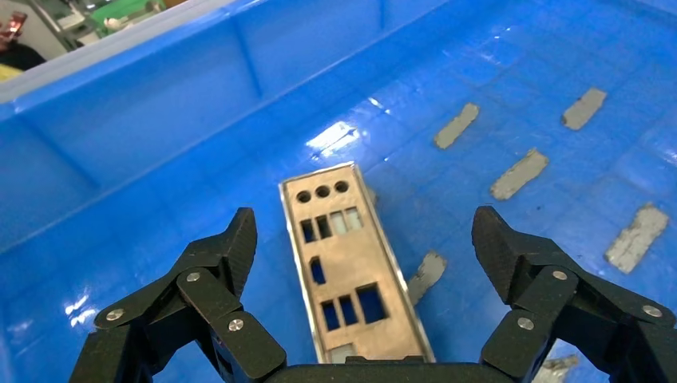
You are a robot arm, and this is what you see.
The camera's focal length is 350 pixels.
If you stretched a string from the spot at (580, 73) straight to the spot at (353, 86), how long would it be? In centimeters, please. Just the number.
Answer:
18.9
Camera-to-plate range? In centimeters, please. Just the number.
Answer:
19.2
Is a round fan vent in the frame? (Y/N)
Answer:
N.
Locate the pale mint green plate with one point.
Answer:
No pale mint green plate in this image.
Find out if the spot at (644, 46) is farther than 70 centimetres from the camera
(Y/N)
Answer:
N.
